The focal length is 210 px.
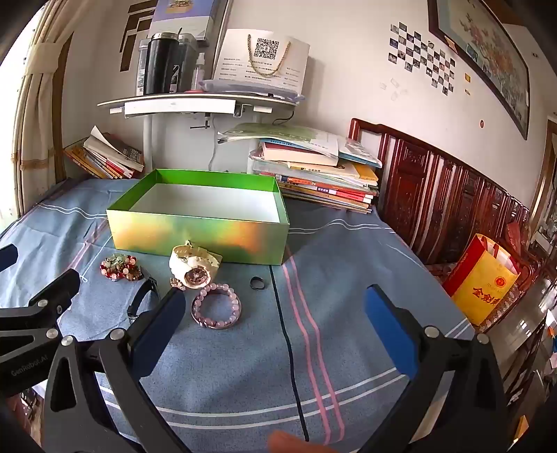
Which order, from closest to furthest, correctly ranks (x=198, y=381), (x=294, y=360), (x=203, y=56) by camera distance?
(x=198, y=381) → (x=294, y=360) → (x=203, y=56)

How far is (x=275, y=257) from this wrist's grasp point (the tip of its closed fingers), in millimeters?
176

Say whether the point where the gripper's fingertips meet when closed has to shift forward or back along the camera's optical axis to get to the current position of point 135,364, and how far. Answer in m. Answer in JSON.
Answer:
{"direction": "back", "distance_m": 0.078}

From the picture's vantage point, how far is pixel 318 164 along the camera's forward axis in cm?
46.4

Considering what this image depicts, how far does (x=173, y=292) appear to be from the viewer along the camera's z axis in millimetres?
91

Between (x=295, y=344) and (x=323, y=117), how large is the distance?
0.67m

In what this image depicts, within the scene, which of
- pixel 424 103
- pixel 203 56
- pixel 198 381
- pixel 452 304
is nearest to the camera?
pixel 198 381

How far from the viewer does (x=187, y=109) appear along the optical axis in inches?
13.33

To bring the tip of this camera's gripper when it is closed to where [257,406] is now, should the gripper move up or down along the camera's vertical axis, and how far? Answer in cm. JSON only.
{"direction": "down", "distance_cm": 12.2}

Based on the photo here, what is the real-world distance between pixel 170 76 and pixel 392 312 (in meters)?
0.54

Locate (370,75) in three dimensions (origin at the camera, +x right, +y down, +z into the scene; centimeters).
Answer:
(33.7, -53.3, 56.4)

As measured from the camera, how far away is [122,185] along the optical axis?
0.46 m

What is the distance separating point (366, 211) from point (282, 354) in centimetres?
43.8

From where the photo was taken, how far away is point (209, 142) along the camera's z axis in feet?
2.08

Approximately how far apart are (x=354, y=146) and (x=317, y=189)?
15.1cm

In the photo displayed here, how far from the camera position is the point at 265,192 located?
0.46m

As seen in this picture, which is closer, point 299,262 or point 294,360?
point 294,360

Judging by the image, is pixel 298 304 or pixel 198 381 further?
pixel 298 304

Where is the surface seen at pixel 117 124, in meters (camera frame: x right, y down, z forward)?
(-0.555, -0.356, 0.538)

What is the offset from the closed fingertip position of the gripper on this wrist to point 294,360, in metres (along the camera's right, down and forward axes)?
(0.018, 0.100, 0.058)

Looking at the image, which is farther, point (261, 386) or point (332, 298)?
point (332, 298)

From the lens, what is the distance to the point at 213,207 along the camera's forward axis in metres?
0.43

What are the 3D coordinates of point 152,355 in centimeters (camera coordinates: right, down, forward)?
(-4.9, 5.2, 6.4)

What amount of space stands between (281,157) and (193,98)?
22.3 centimetres

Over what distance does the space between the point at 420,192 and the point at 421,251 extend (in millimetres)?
345

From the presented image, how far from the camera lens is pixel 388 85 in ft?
1.91

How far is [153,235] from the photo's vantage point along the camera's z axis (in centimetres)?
26.6
